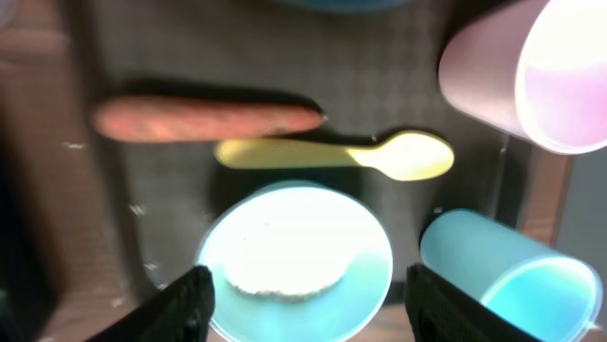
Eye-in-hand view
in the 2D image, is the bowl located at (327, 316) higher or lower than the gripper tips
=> lower
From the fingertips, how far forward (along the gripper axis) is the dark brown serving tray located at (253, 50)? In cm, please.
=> 13.2 cm
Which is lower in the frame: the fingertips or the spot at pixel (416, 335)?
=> the spot at pixel (416, 335)
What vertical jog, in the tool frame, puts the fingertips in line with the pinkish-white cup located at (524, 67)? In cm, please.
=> 5.5 cm up
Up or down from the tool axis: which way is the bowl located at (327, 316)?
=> down
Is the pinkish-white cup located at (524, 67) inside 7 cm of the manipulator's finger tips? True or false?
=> false
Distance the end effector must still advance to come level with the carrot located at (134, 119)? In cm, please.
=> 9.1 cm
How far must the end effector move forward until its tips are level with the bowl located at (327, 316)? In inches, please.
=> 3.1 in
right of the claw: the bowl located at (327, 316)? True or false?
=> true
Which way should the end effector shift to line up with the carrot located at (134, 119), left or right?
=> left
